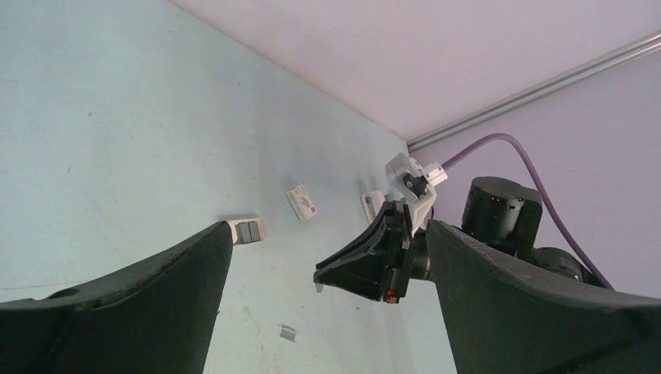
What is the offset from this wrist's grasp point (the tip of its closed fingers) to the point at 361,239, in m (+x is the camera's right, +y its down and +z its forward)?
(0.035, 0.041, 0.235)

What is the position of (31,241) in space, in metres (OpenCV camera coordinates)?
(-0.259, 0.046, 0.285)

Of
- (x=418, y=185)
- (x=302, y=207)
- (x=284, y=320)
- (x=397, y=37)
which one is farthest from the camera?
(x=397, y=37)

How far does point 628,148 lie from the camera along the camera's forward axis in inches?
28.14

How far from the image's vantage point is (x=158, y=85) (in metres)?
0.43

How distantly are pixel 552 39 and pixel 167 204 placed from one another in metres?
0.78

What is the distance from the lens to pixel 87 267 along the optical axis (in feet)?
1.02

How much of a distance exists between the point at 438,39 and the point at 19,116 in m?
0.62

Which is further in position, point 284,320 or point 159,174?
point 284,320

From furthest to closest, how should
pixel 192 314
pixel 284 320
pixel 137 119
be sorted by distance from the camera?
pixel 284 320
pixel 137 119
pixel 192 314

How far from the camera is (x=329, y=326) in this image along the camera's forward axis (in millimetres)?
526

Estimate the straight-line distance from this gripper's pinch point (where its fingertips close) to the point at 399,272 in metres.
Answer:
0.23

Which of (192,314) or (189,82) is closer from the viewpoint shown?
(192,314)

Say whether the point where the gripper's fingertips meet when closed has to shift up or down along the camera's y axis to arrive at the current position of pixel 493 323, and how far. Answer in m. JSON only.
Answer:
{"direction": "down", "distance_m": 0.019}

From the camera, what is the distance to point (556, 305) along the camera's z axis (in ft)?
0.21

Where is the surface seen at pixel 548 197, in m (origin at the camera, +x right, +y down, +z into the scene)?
(0.514, 0.022, 0.791)

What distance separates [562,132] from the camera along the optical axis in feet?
2.62

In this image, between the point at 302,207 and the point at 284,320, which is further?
the point at 302,207

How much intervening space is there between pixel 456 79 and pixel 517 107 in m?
0.23

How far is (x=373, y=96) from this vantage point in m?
0.78

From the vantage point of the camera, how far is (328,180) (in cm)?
64.6

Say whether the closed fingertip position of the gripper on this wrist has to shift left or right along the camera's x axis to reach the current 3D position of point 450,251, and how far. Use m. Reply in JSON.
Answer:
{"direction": "right", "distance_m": 0.044}

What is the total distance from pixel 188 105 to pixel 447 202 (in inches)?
29.09

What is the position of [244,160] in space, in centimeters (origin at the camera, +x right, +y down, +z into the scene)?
(-13.1, -4.1, 49.9)

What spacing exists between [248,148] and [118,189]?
0.651 ft

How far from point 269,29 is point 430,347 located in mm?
724

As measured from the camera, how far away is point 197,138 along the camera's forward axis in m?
0.45
